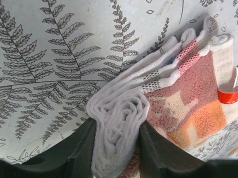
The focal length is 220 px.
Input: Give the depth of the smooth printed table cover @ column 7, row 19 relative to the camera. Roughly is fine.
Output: 0.08 m
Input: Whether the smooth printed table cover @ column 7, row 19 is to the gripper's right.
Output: no
